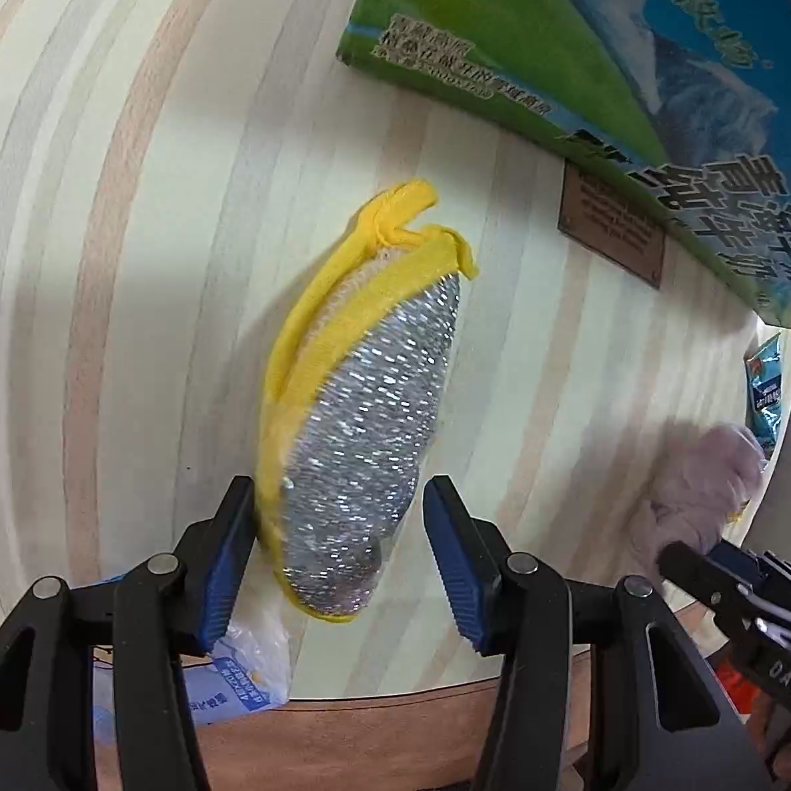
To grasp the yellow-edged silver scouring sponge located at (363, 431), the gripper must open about 4 centimeters.
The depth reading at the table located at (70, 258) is 9 centimeters.
